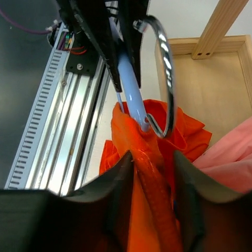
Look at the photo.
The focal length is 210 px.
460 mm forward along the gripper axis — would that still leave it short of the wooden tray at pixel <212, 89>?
no
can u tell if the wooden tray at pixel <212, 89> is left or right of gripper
right
